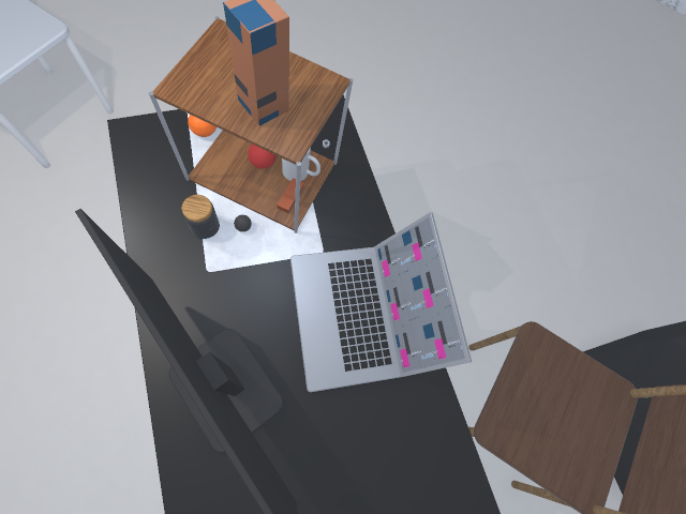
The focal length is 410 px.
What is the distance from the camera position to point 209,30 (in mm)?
850

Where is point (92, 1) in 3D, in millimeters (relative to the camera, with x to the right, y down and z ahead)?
(-1336, -1365, 2182)

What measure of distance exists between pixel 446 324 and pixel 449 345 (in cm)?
4.1

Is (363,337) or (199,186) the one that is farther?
(199,186)

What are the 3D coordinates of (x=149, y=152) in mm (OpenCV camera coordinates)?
(-510, -276, 1078)

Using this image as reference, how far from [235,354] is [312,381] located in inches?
7.20

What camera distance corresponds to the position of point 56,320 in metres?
1.60

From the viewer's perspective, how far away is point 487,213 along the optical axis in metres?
2.02

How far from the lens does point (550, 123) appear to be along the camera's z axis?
2.29m

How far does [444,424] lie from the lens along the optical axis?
92.9 cm

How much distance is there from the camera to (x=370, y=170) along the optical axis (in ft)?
3.76

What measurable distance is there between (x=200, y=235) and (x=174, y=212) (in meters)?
0.11

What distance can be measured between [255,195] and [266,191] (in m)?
0.03

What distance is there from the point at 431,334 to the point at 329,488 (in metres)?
0.39

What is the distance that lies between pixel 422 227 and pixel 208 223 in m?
0.49

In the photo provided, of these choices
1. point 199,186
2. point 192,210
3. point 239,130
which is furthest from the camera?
point 199,186

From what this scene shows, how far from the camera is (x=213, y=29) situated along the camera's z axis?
0.85 meters

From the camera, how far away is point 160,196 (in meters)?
1.04

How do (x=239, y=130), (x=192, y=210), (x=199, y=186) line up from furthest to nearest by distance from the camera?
(x=199, y=186) → (x=192, y=210) → (x=239, y=130)

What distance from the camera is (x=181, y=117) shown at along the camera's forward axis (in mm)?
1129

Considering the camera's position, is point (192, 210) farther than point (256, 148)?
No

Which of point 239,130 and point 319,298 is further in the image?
point 319,298

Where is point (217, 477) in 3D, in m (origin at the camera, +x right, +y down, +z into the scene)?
(-0.258, 0.450, 0.836)
